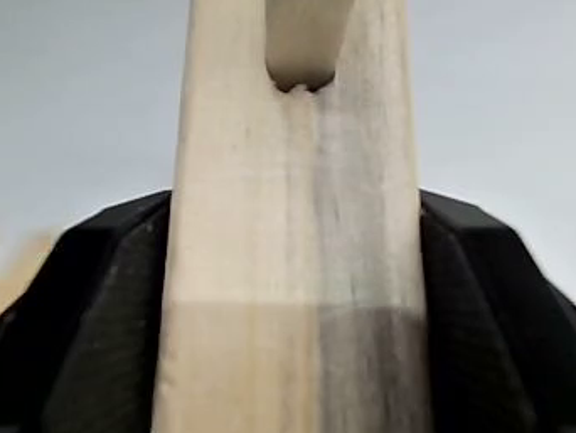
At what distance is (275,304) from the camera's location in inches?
3.15

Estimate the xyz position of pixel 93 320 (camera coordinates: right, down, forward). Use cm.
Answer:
(-2.4, 1.3, 6.6)

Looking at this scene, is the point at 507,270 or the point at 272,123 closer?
the point at 507,270

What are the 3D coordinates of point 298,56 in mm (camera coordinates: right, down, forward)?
(2, -27, 83)

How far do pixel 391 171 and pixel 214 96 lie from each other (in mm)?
34

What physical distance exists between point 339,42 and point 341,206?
0.03 meters

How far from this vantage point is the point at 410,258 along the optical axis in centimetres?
8.2

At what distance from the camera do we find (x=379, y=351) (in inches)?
3.06

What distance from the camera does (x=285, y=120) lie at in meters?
0.09

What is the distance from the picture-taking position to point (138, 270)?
0.08 m

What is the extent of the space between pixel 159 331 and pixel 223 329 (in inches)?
0.51

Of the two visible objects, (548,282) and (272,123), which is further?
(272,123)

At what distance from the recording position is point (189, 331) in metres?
0.08

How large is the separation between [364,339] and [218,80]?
5.1 cm

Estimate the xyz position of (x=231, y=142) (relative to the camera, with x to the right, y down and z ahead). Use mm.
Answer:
(-10, -13, 88)

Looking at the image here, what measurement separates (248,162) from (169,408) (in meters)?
0.04

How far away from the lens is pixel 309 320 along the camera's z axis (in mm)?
79

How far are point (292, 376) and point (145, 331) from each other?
0.02 metres

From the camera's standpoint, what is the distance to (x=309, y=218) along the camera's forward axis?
0.274 ft

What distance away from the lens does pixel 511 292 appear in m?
0.07
